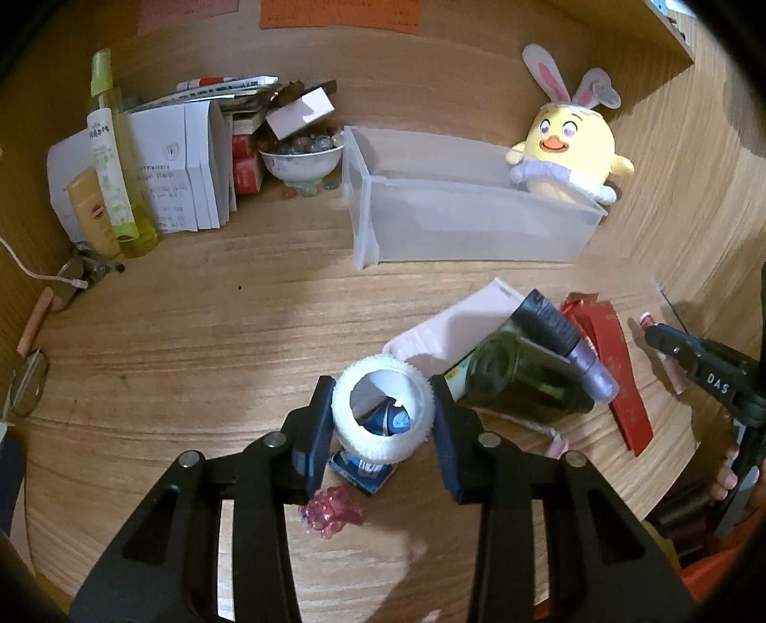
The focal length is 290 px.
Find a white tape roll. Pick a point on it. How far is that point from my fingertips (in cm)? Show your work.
Where the fingertips would meet: at (382, 385), depth ≈ 13.1 cm
White tape roll: at (376, 377), depth ≈ 10.8 cm
Forward = object depth - fingertip depth = 10.8 - 13.1 = -2.3 cm
Right of the fingertips ≈ -0.2 cm
Down from the fingertips ≈ -0.9 cm
Distance = √(forward² + right² + down²) = √((-2.3)² + (-0.2)² + (-0.9)²) = 2.5 cm
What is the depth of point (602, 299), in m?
0.247
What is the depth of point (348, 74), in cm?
29.5
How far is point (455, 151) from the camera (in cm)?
31.9
